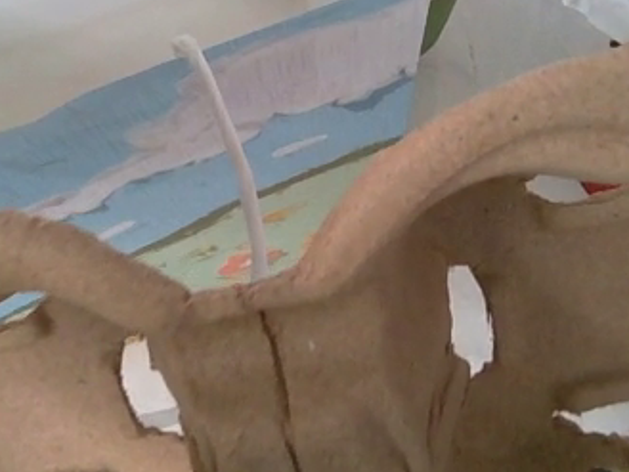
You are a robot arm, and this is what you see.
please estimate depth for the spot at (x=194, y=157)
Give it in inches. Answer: It's roughly 9.1 in from the lens.
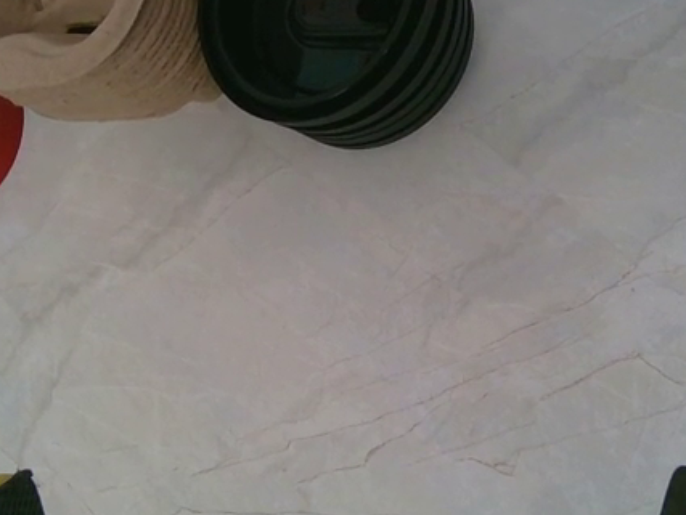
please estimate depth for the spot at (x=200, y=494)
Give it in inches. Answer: It's roughly 11.0 in from the lens.
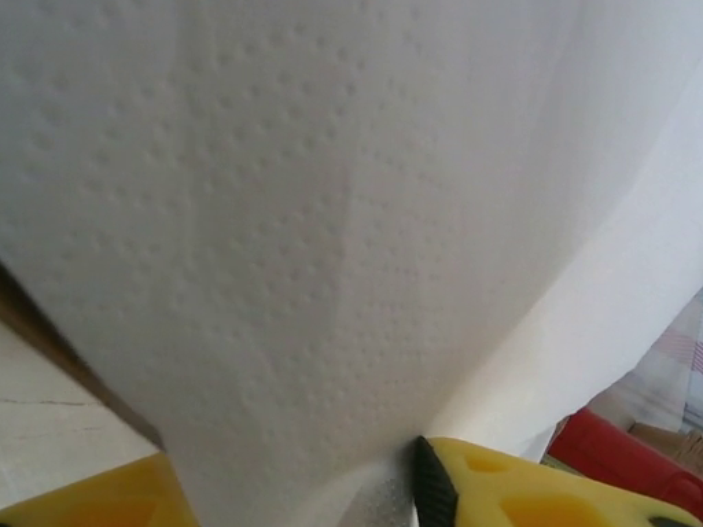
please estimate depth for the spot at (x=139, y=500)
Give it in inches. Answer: It's roughly 2.7 in from the lens.
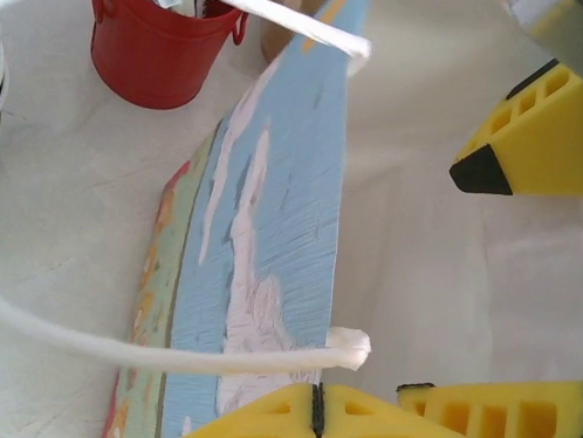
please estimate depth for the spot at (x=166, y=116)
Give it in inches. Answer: It's roughly 15.3 in from the lens.
